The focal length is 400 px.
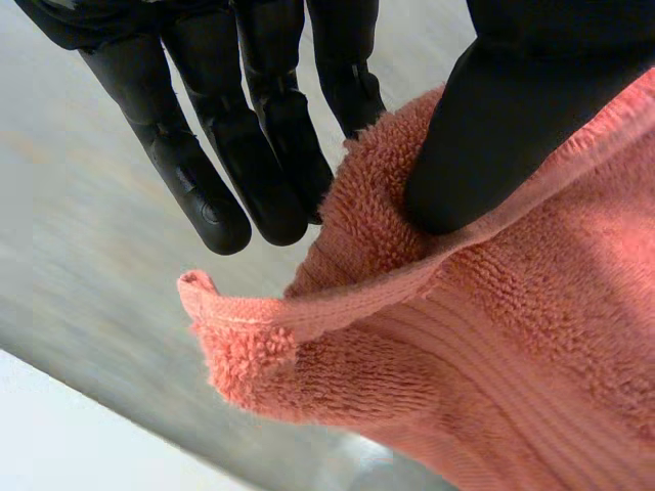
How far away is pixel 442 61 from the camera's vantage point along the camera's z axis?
0.54 metres
